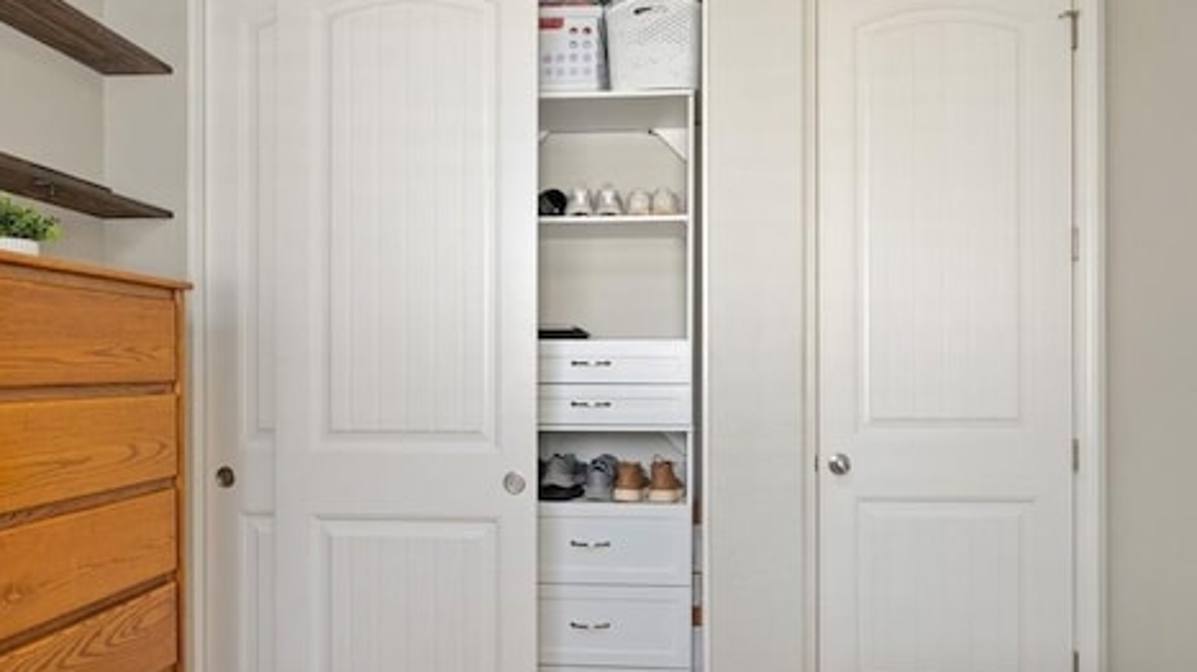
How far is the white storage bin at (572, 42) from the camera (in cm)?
227.7
